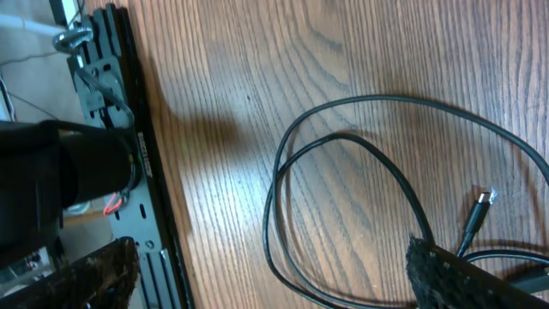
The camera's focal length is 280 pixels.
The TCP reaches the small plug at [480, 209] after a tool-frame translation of 14 cm to the right, 4 cm down and 8 cm forward.
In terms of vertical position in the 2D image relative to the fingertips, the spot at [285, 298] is further down.
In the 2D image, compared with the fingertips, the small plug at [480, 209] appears higher.
